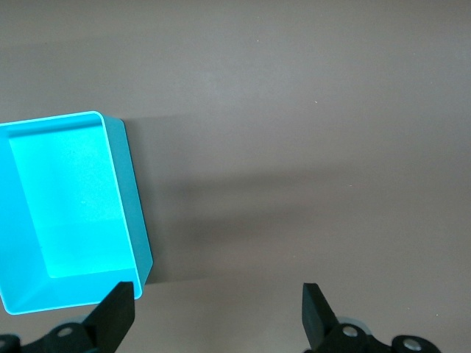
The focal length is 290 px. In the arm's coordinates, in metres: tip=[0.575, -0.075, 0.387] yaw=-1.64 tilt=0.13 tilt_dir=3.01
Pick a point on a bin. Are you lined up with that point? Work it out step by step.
Bin: at (132, 199)
Where the gripper would land: (233, 167)
Gap right in the picture ~ -0.184 m
Gap up in the picture ~ -0.048 m
Picture right, in the arm's axes = (cos(yaw), sin(yaw)) = (cos(-1.64), sin(-1.64)) = (-0.069, -0.998)
Picture up, in the arm's axes = (-sin(yaw), cos(yaw)) = (0.998, -0.069)
Move = gap right * picture right + gap up * picture up = -0.184 * (-0.069, -0.998) + (-0.048) * (0.998, -0.069) = (-0.035, 0.187) m
Goal = tip + move = (0.575, -0.075) + (-0.035, 0.187) = (0.540, 0.112) m
Length of the move = sqrt((-0.035)**2 + 0.187**2) = 0.190 m
Lined up (within 0.02 m)? 0.190 >= 0.02, so no
